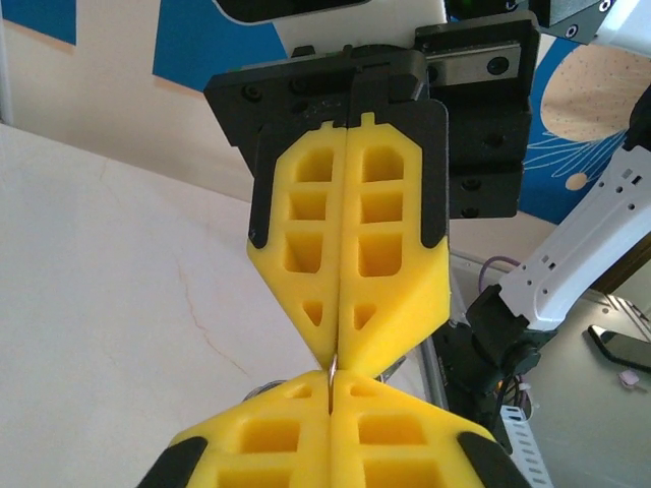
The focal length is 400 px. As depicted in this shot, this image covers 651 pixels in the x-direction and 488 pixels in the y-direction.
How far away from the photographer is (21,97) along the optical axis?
63.2 centimetres

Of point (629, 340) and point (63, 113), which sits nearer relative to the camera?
point (63, 113)

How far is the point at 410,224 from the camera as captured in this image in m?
0.093

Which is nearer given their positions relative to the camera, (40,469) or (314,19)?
(314,19)

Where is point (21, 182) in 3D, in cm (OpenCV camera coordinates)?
(-39.7, -7.9, 51.7)

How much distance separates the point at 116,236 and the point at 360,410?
51.3 cm

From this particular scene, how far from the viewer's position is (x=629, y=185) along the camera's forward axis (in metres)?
0.352

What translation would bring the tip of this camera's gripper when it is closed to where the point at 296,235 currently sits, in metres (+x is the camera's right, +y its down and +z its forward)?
(-0.009, -0.037, 0.008)

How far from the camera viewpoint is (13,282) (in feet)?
1.340

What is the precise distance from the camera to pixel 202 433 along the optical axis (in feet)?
0.215

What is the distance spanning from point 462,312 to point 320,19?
0.594m

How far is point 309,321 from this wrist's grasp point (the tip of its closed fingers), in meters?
0.017

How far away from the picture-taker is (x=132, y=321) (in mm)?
423

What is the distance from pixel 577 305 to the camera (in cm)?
80.6

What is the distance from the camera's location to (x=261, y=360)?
445 mm

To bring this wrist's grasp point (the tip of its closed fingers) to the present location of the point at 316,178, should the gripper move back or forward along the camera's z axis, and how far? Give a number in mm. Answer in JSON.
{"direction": "forward", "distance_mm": 18}

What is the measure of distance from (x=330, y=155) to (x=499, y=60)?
0.192 ft

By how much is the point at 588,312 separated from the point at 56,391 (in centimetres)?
89.2

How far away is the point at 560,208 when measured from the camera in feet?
2.410

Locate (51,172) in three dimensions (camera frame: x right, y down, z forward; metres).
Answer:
(-0.382, -0.099, 0.551)

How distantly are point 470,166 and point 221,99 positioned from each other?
0.087 metres

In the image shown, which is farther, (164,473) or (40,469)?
(40,469)

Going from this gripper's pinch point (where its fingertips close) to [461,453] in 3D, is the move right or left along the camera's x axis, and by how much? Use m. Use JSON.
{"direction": "right", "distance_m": 0.019}

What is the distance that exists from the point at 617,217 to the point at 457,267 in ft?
1.315

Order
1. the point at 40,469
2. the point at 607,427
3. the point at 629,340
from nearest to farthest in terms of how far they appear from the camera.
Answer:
the point at 40,469 → the point at 607,427 → the point at 629,340

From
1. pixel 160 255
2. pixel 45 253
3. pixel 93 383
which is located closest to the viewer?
pixel 93 383

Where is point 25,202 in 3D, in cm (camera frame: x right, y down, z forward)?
(-37.4, -5.0, 49.3)
